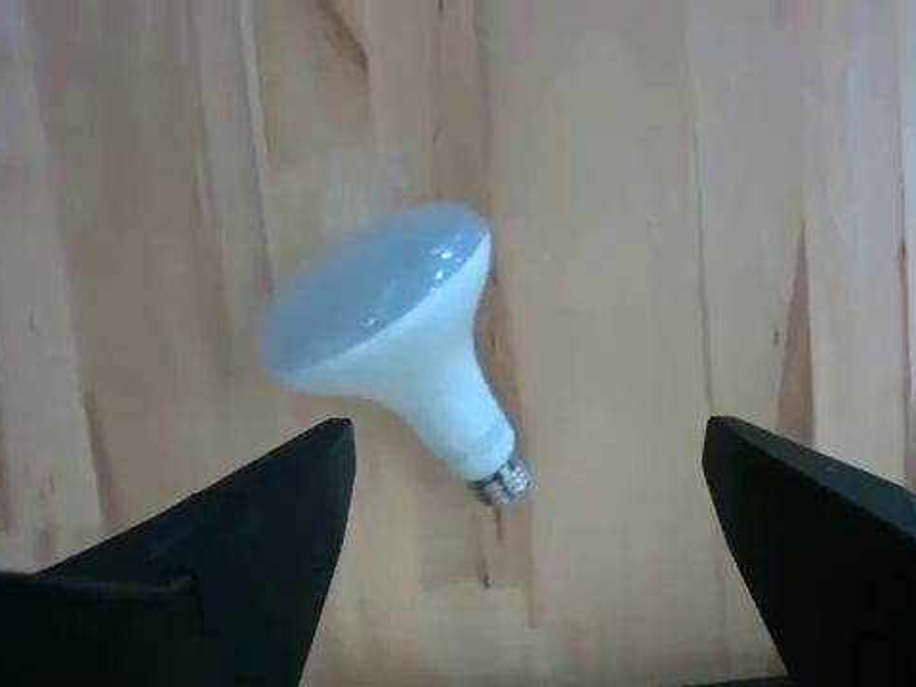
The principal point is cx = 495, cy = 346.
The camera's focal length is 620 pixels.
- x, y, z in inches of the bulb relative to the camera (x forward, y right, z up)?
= [8.1, -1.3, -0.1]
